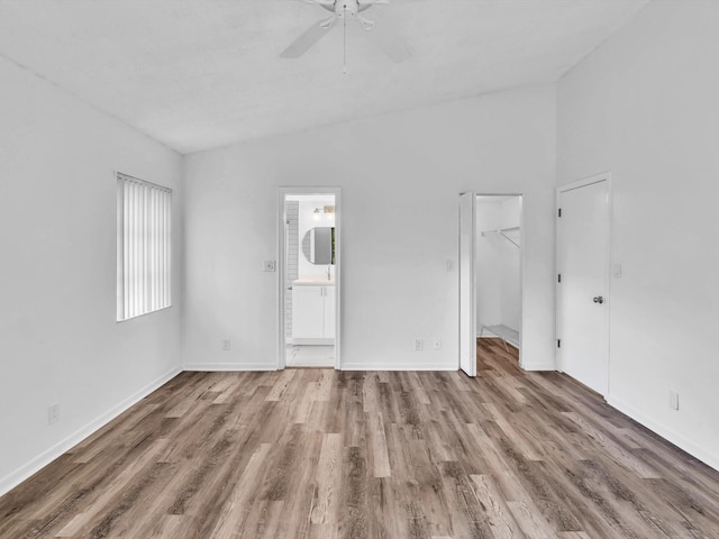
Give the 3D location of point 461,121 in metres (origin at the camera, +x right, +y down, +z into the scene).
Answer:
(1.13, -1.64, 4.54)

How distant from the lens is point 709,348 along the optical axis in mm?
2580

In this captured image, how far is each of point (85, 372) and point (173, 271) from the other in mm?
1604

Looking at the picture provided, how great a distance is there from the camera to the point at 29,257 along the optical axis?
7.88ft

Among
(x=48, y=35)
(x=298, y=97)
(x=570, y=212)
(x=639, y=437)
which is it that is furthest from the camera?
(x=570, y=212)

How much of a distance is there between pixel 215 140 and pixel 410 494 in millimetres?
3710

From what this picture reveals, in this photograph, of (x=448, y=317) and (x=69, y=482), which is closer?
(x=69, y=482)

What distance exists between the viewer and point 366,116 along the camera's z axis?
14.7 feet

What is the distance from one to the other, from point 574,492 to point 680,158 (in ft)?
7.62

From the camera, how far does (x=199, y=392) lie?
12.7ft

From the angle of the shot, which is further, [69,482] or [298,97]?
[298,97]

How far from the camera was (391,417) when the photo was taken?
3.25m

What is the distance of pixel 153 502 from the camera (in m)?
2.12

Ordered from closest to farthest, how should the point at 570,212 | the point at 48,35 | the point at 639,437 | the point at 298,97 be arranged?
1. the point at 48,35
2. the point at 639,437
3. the point at 298,97
4. the point at 570,212

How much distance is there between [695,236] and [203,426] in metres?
3.69

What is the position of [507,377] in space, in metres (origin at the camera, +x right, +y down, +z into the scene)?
(1.56, 1.14, 4.29)

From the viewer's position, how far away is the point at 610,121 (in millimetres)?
3598

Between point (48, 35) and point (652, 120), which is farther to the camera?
point (652, 120)

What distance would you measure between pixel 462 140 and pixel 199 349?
148 inches

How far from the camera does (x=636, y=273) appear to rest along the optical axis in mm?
3254

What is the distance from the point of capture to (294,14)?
231cm

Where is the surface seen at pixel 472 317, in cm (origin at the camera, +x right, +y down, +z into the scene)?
(118, 50, 426)

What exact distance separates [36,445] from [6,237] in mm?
1252
